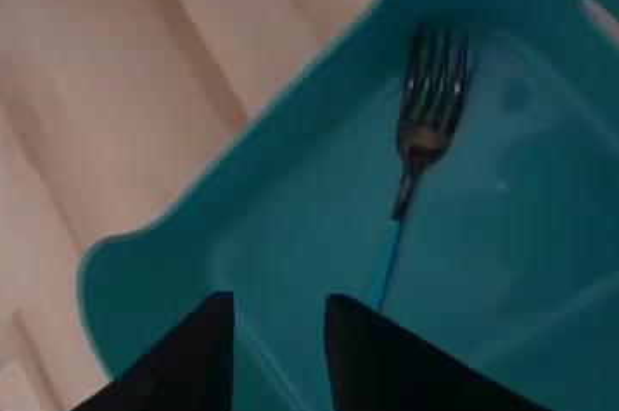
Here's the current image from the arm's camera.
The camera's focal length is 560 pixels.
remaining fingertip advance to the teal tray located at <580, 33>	8.5 cm
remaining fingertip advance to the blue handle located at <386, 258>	12.5 cm
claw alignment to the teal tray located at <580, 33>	right by 9.5 cm and up by 5.3 cm
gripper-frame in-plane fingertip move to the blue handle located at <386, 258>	right by 5.3 cm and down by 3.9 cm
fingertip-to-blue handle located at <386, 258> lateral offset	right by 5.3 cm
